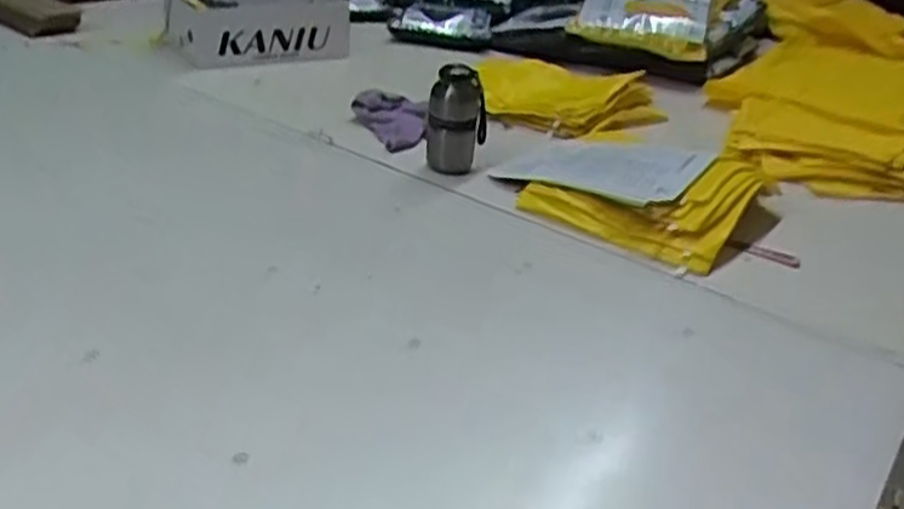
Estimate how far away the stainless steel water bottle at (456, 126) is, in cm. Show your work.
Opposite edges: (462, 63), (453, 175)
Physical span ≈ 17.7 cm
Apparent span = √((462 − 453)² + (175 − 63)²) = 112 px
Focal length ≈ 820 px
Depth = focal length × physical span ÷ apparent span = 820 × 17.7 ÷ 112 = 129.6 cm
